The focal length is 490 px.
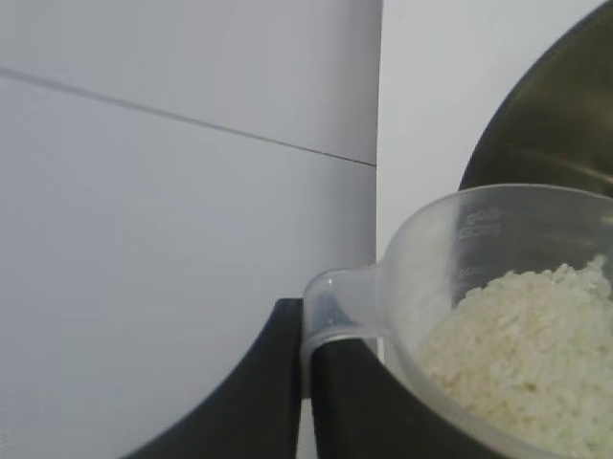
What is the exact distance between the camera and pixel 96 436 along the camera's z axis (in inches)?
15.22

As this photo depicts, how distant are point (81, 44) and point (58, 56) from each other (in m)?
0.023

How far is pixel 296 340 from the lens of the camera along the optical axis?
0.097m

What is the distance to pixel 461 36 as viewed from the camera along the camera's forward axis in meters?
0.386

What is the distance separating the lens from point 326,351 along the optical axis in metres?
0.093

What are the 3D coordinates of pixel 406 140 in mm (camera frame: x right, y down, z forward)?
(81, -68, 444)

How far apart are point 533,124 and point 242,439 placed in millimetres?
210

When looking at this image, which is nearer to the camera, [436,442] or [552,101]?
[436,442]

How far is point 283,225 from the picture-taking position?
50.1cm

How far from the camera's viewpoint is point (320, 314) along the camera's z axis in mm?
108

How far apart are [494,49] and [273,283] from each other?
11.05 inches

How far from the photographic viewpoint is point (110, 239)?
430 mm

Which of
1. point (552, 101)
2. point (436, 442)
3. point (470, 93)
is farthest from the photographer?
point (470, 93)

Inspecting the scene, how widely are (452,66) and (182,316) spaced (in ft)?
1.016

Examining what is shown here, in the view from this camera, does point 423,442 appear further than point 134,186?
No

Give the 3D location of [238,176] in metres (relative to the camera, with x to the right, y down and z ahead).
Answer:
(-0.077, -0.040, 0.490)

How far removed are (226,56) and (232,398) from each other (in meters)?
0.472

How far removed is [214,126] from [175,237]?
0.383 ft

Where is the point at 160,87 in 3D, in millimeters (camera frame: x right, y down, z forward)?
(-146, -122, 469)

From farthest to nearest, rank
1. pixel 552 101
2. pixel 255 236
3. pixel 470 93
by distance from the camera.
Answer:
pixel 255 236
pixel 470 93
pixel 552 101

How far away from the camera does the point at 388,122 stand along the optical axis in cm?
46.8

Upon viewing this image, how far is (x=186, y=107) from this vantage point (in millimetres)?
477

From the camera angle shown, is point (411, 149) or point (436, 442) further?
point (411, 149)
